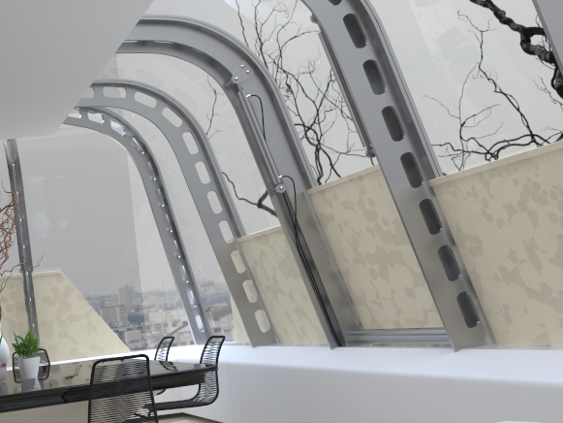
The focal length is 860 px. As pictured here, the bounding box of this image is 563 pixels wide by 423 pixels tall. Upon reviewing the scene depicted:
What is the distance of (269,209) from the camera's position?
7.30 metres

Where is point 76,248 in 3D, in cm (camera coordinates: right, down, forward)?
(-227, 41, 934)

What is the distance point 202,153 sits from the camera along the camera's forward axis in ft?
26.1

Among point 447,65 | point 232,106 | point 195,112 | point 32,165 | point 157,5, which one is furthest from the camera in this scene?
point 32,165

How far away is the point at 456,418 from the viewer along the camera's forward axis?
4730 mm

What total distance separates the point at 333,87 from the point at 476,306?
1705 millimetres

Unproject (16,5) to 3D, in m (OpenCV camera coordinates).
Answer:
(-1.45, -1.14, 4.63)

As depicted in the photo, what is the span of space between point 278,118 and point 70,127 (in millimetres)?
3207

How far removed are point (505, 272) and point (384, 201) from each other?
103 cm

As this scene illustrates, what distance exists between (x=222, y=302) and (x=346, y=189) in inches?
135

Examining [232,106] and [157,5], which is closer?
[157,5]

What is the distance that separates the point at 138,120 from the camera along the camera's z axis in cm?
872

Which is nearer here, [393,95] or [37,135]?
[393,95]

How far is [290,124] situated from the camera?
648cm

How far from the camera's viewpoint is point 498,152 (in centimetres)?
470

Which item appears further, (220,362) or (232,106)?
(220,362)

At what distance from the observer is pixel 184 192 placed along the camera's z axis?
8886 mm

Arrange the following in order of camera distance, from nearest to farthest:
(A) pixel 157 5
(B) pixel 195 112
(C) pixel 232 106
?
(A) pixel 157 5
(C) pixel 232 106
(B) pixel 195 112

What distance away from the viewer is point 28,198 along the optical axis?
9.14 m

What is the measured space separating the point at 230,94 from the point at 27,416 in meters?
2.74

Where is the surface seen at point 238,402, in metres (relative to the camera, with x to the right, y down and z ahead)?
(-0.38, 1.69, 7.61)

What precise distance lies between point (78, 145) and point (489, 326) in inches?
209

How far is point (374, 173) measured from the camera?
18.5ft
